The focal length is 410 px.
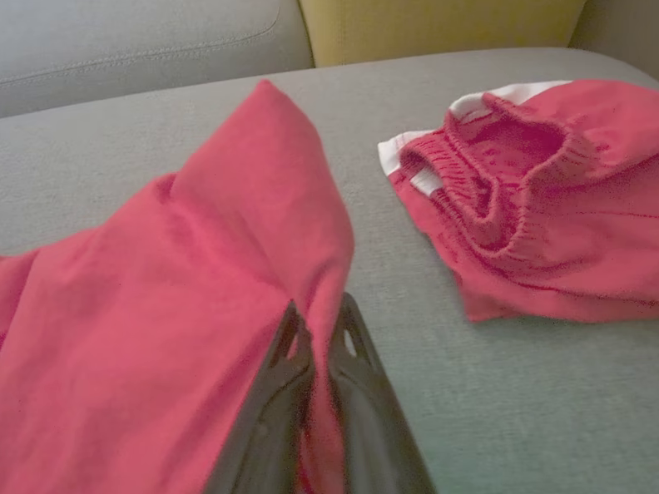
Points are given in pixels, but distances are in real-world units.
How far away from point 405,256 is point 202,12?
1.536ft

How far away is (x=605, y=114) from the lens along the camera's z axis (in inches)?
7.84

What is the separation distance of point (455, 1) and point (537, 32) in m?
0.12

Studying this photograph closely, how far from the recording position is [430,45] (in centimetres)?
47.7

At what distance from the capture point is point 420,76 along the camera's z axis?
359mm

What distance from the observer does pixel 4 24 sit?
52.2 centimetres

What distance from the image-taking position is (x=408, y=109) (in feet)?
1.05

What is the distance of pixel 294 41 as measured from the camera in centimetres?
55.3

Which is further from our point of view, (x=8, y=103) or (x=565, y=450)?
(x=8, y=103)

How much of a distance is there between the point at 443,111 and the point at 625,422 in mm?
232

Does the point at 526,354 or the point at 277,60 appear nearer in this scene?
the point at 526,354

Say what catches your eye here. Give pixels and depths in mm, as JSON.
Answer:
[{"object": "held garment", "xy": [582, 199], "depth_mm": 195}]

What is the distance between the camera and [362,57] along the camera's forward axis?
487 mm

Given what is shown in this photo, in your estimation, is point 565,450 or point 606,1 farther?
point 606,1

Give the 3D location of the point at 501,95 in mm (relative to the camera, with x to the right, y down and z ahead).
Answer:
(96, -85, 237)

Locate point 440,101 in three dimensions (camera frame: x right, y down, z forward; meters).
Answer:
(0.086, -0.113, 0.327)

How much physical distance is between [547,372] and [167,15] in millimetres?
565

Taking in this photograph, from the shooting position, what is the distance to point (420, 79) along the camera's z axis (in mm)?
357
